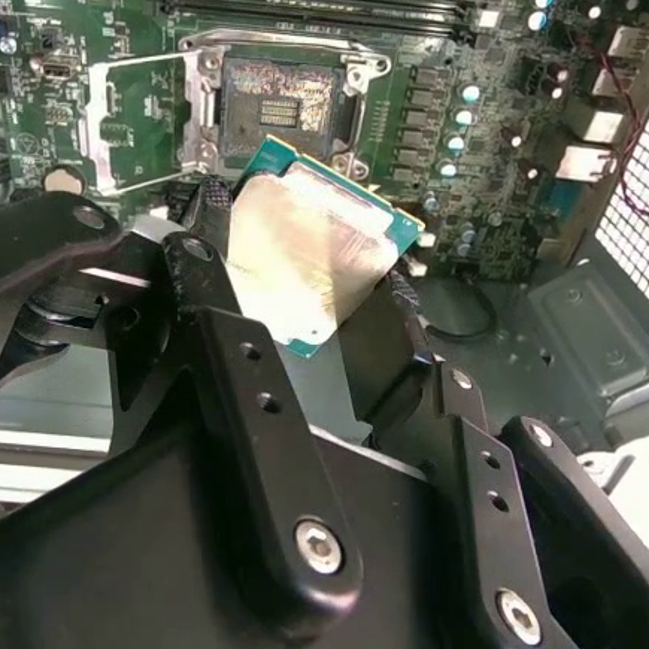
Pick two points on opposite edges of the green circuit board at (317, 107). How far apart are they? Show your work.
True size ~ 28.3 cm
Edges: (3, 107), (561, 107)
Size in pixels = 561 - 3 = 558 px
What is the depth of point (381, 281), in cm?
14.4
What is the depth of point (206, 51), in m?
0.279
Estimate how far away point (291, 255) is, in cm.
13.9
